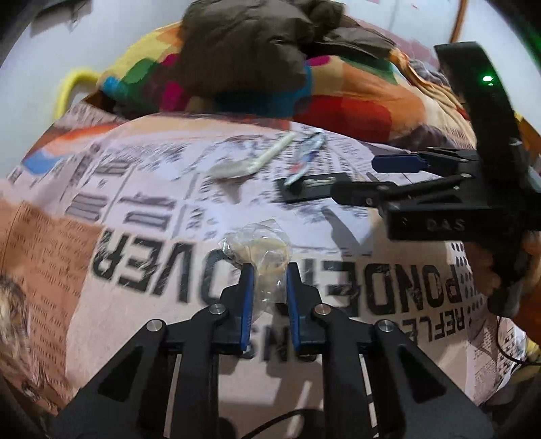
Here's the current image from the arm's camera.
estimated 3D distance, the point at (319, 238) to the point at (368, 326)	86 millimeters.
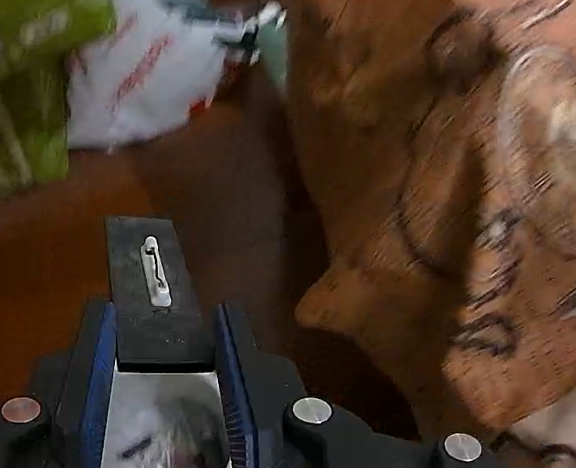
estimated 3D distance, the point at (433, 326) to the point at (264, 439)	284 millimeters.
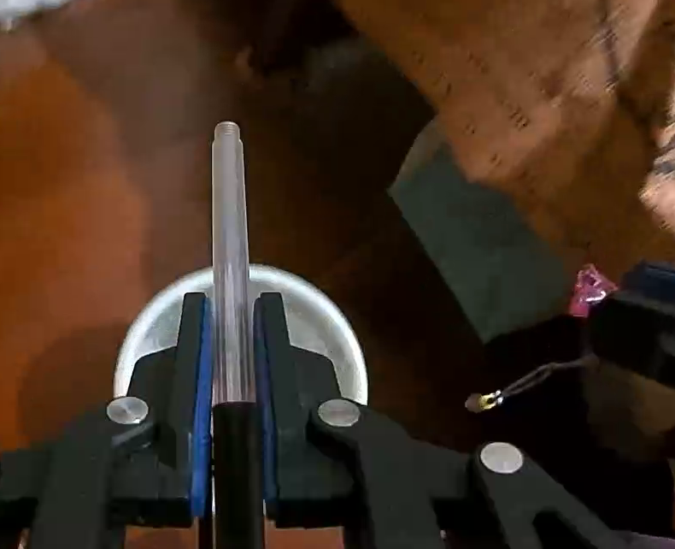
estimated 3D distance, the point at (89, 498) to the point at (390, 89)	743 millimeters.
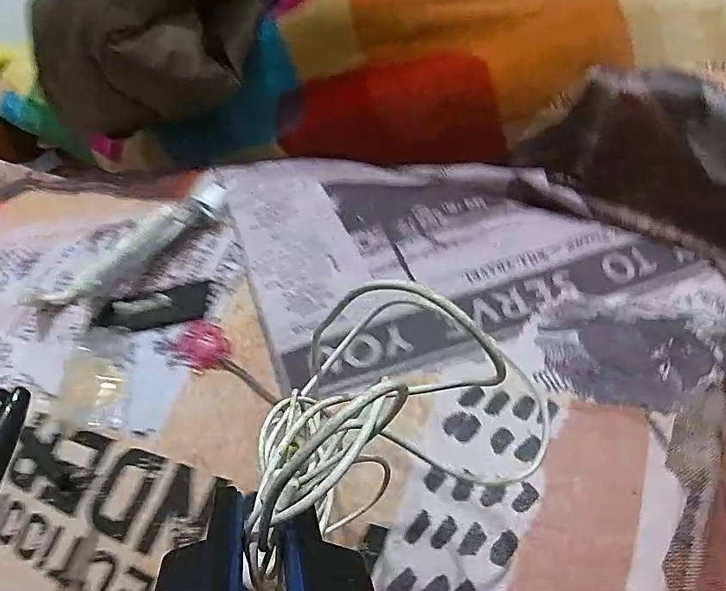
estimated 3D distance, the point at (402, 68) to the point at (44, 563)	352 millimeters.
